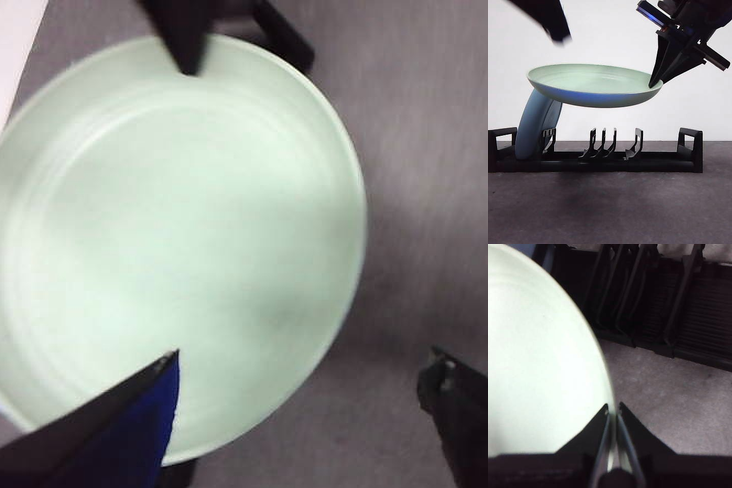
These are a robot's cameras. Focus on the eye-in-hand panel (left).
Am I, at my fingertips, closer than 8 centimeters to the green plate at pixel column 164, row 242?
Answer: No.
